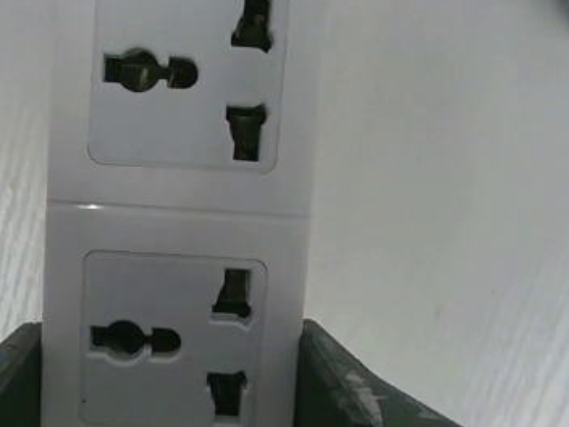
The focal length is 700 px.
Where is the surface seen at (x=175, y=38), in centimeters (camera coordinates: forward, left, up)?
(12.1, 1.9, 3.0)

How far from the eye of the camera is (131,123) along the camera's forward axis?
12.2 centimetres

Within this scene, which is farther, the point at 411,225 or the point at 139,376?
the point at 411,225

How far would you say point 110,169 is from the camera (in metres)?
0.12

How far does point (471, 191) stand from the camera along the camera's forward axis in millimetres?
194

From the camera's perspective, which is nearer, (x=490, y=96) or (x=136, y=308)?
(x=136, y=308)

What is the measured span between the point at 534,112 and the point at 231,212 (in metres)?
0.10

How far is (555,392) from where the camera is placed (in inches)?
8.03

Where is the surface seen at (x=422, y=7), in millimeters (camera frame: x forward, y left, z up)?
(186, -34, 52)

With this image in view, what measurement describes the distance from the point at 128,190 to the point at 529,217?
11.9cm

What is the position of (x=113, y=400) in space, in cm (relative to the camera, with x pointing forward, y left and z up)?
(12.8, 3.2, -3.5)

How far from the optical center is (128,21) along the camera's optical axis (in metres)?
0.12

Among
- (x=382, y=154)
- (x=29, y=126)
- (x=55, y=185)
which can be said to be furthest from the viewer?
(x=382, y=154)

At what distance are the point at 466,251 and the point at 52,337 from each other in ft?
0.38

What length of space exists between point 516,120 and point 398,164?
0.03 m

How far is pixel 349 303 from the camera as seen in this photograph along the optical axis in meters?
0.19

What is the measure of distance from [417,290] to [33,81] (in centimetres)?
11.3

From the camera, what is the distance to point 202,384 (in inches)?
5.12

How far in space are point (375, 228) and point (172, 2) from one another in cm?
9.0

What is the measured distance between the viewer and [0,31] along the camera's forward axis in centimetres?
16.4

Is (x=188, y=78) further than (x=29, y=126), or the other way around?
(x=29, y=126)

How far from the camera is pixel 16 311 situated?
17.0cm

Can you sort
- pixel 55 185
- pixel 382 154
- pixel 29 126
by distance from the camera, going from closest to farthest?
pixel 55 185
pixel 29 126
pixel 382 154
